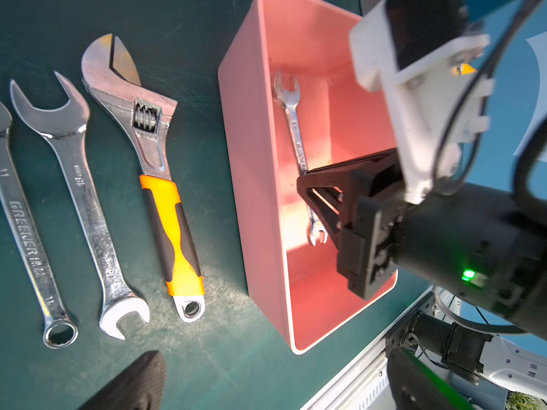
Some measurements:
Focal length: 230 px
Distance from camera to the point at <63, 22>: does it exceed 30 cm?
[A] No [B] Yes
[A] No
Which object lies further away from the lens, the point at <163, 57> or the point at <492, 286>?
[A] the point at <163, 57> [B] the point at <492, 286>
[A] the point at <163, 57>
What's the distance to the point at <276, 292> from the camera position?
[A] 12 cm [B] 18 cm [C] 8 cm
[B] 18 cm
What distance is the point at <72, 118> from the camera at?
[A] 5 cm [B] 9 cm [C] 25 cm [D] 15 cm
[D] 15 cm
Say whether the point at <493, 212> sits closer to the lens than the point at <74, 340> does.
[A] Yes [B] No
[A] Yes
